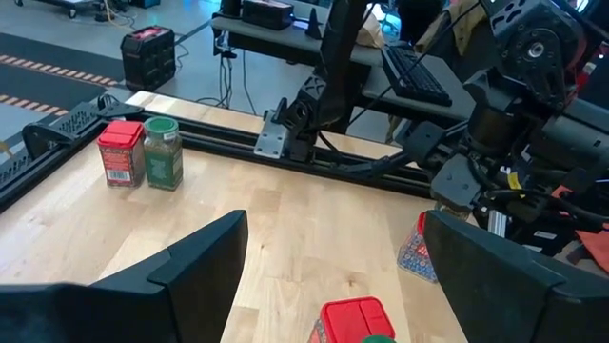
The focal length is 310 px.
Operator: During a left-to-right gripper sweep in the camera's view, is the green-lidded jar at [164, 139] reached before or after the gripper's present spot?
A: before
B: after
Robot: A: before
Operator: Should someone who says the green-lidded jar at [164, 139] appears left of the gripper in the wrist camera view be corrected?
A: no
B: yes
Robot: A: no
